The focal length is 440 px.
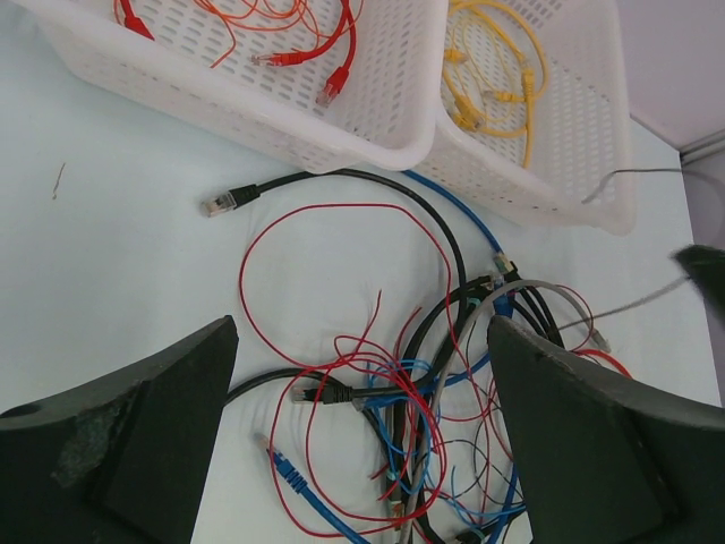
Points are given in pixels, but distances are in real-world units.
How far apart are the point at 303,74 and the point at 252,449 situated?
304 mm

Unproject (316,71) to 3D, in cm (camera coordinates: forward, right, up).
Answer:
(39.0, -4.4, 18.0)

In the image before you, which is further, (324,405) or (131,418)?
(324,405)

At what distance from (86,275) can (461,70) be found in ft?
1.418

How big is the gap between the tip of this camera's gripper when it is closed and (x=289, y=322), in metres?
0.190

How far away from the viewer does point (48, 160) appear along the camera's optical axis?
27.2 cm

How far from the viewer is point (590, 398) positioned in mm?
82

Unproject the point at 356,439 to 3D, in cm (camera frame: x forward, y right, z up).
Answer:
(33.6, -0.8, -12.5)

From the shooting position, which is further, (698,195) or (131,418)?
(698,195)

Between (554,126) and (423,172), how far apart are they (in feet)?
0.720

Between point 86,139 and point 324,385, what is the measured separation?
0.231 m

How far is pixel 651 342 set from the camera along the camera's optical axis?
59.4cm

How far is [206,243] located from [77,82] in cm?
13.4

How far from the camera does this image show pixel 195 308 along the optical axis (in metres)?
0.298

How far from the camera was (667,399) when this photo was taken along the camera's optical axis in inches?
3.19

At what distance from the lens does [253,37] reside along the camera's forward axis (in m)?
0.363

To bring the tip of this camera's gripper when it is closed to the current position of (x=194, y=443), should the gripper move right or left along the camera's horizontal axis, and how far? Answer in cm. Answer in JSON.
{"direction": "left", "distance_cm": 4.2}

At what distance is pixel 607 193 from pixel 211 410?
17.85 inches

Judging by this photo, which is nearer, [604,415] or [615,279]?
[604,415]

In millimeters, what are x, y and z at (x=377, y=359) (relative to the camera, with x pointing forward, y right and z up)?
(363, 9, -69)

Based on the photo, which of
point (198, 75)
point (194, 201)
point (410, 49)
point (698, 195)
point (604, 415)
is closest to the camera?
point (604, 415)

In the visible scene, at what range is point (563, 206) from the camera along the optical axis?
37.3 cm

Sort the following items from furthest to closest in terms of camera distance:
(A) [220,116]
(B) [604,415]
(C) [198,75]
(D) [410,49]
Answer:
(D) [410,49], (A) [220,116], (C) [198,75], (B) [604,415]

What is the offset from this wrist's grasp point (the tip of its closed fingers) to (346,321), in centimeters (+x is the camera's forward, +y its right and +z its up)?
(20.6, -1.5, -1.9)

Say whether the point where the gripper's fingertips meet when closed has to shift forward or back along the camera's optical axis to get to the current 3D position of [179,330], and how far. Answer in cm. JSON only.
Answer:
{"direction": "forward", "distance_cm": 14.0}

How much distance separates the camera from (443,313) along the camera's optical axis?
1.342 ft

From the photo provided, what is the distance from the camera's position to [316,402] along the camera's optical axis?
0.313m
